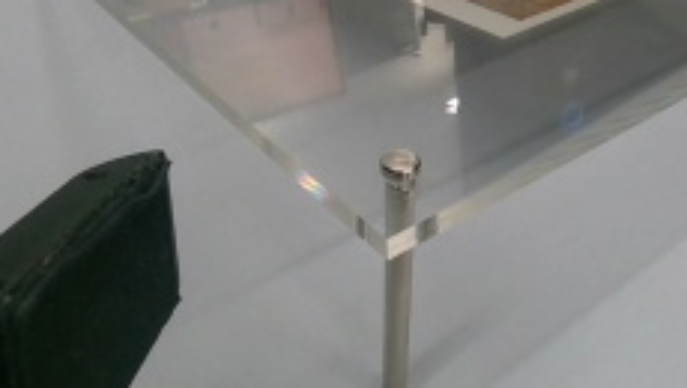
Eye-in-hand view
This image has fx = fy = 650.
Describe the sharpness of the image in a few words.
Somewhat soft and slightly blurry.

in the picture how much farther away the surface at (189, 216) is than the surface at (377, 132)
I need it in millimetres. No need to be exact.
51 mm

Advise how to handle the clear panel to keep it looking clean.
Hold it by its edges with clean, soft gloves to avoid smudges and scratches.

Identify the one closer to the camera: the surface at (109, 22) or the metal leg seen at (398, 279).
The metal leg seen at (398, 279)

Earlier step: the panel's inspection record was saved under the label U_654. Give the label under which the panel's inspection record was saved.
U_654

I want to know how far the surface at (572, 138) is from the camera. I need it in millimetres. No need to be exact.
137 mm

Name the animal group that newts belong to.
Amphibians

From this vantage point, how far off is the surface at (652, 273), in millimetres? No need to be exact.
194 mm

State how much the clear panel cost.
I can't tell its price from the photo.

